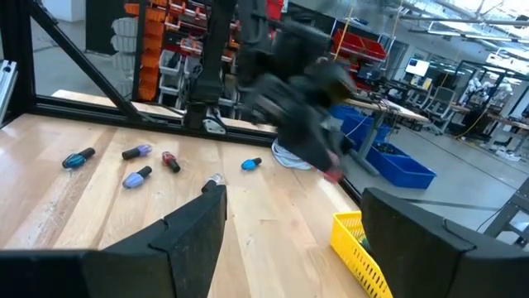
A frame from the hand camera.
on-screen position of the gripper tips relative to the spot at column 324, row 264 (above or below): Above.
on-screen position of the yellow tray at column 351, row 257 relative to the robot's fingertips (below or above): Below.
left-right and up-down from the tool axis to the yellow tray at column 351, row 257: Right: 4.7 in, down: 9.5 in.
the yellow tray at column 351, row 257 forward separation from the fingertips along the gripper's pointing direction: 9.0 in.
